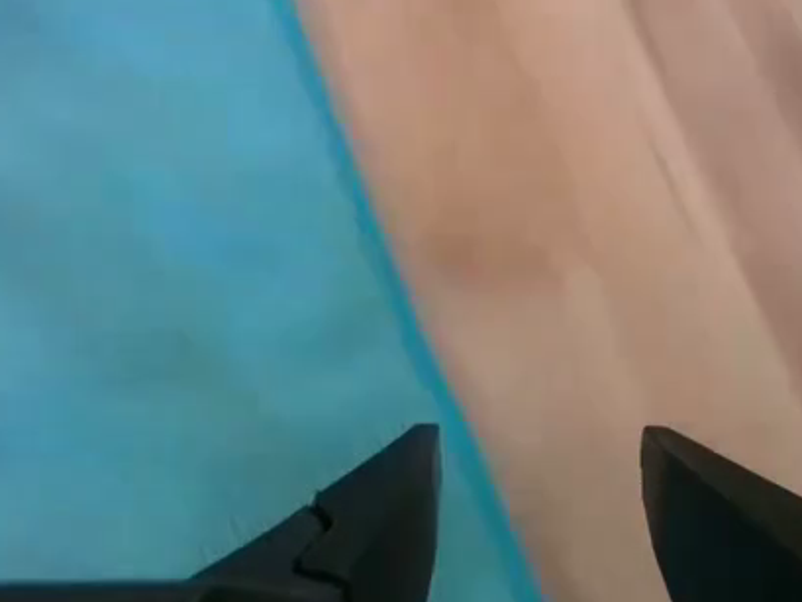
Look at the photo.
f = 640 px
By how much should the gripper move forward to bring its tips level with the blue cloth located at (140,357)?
1.6 centimeters
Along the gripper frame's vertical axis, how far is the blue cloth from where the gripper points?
1.1 centimeters up
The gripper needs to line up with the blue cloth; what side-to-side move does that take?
7.6 centimeters to the left
